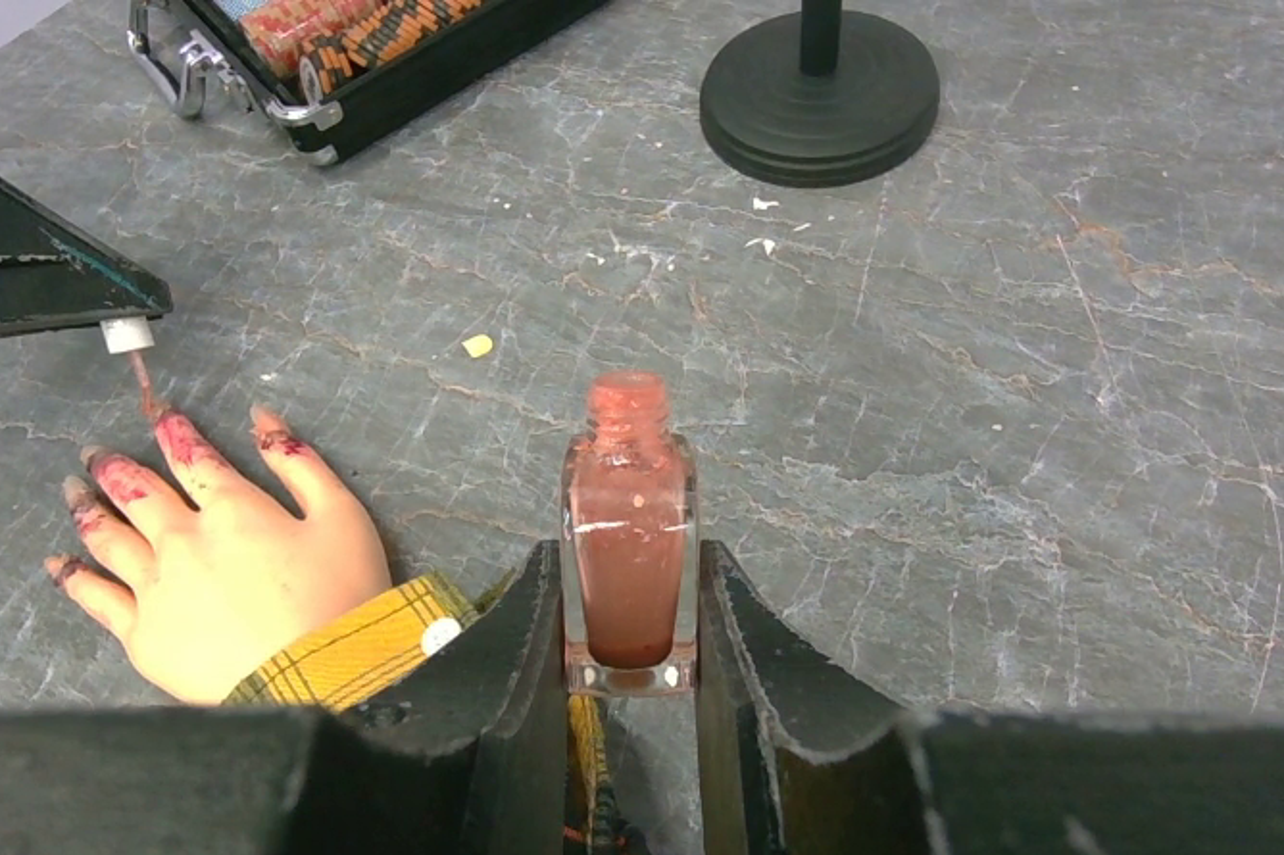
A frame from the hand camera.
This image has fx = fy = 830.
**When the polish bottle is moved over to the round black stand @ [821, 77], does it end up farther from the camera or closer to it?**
farther

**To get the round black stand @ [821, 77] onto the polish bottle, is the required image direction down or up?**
down

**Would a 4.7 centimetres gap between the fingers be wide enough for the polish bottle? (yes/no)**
Yes.

